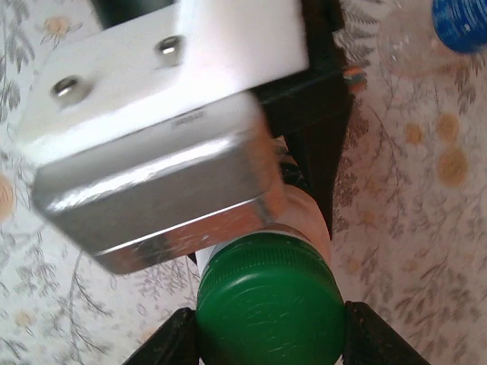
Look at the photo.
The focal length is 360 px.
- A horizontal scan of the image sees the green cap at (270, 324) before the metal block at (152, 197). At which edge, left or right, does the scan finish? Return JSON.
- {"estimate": "left"}
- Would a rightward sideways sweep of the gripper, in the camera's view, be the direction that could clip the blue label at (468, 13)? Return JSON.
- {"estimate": "yes"}
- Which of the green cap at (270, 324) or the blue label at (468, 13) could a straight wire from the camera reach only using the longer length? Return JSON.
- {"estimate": "the blue label"}
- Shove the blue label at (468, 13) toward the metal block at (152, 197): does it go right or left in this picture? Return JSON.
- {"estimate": "left"}
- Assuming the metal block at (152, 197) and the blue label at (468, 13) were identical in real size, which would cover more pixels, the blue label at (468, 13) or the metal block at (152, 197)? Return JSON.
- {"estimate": "the metal block"}
